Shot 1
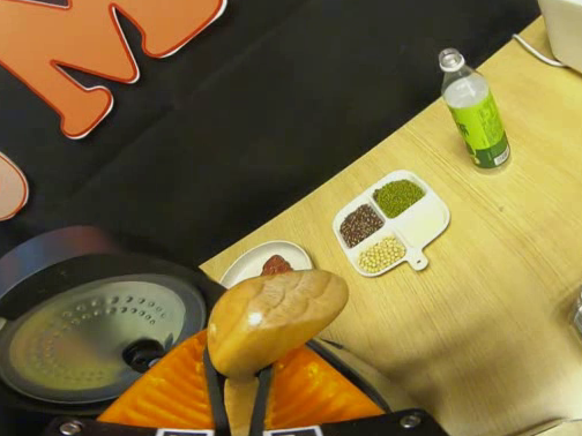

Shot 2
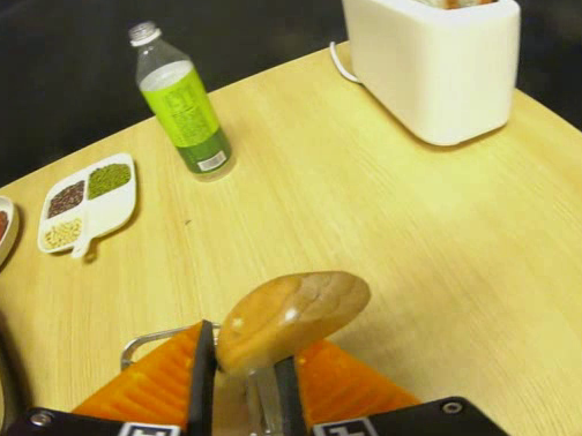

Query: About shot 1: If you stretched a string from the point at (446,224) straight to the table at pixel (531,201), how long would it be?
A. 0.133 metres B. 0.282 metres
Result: A
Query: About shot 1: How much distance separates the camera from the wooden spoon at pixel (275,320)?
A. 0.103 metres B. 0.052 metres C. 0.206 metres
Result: A
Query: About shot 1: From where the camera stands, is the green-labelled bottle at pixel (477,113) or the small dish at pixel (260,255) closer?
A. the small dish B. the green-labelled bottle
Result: B
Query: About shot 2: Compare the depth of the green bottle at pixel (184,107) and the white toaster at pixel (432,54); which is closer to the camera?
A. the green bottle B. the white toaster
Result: B
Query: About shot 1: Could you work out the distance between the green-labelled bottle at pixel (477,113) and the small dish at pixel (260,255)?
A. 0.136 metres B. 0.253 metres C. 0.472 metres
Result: C
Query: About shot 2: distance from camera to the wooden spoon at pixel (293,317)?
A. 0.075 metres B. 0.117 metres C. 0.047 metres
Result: B
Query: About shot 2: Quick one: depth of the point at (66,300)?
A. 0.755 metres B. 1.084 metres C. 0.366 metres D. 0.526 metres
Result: C
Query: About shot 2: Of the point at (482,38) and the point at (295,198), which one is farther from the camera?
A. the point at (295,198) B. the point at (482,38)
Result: A
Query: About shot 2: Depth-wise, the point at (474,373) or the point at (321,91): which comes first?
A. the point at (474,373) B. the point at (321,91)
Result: A
